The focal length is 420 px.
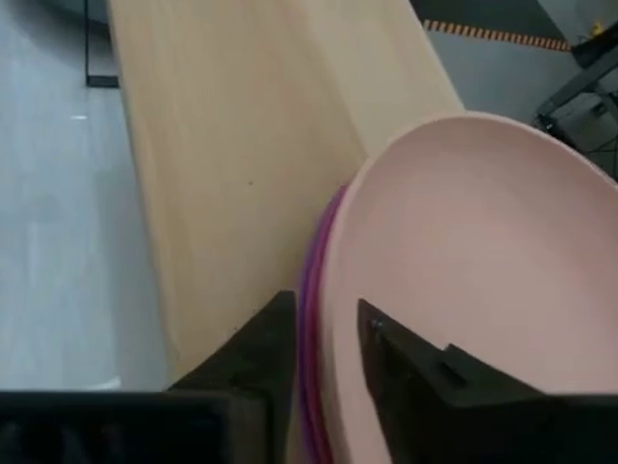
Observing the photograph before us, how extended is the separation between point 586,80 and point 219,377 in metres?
2.613

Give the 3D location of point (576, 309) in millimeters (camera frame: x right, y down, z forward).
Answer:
(118, 35, 191)

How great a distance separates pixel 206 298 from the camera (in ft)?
0.461

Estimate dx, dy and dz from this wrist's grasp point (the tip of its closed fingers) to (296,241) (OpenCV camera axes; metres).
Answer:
(-0.008, -0.015, 0.054)

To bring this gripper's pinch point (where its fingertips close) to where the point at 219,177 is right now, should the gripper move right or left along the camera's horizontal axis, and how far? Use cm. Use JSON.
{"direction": "left", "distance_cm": 3.8}

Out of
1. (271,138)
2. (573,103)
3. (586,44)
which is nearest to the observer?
(271,138)

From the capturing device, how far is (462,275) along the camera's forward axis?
18.2cm

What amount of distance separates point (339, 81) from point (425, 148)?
2.90 inches

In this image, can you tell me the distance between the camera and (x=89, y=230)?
275 millimetres

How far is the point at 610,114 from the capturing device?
2.403 metres

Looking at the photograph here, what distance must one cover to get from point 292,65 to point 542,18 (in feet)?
10.992

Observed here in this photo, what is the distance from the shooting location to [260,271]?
152 mm

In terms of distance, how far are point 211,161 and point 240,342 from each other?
0.105m

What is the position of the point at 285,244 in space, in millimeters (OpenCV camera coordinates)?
(-10, 5, 162)

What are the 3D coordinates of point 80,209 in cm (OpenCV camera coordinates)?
(-16.0, -1.6, 27.8)

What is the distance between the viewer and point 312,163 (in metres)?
0.185

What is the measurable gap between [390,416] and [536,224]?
0.151 m

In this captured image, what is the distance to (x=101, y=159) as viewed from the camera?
0.300 meters

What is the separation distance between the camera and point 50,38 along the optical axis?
0.324 meters

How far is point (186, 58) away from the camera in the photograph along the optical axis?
18.2 centimetres

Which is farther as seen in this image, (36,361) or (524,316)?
(36,361)

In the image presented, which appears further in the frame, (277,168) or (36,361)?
(36,361)

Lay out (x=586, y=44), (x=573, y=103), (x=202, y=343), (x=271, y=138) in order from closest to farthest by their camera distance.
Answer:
(x=202, y=343) → (x=271, y=138) → (x=573, y=103) → (x=586, y=44)

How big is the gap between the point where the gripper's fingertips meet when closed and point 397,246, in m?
0.065

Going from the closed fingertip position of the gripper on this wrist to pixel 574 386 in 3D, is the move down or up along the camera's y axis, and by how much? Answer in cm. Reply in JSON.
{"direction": "down", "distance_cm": 4.4}

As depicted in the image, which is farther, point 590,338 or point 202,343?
point 590,338

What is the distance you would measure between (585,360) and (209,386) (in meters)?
0.182
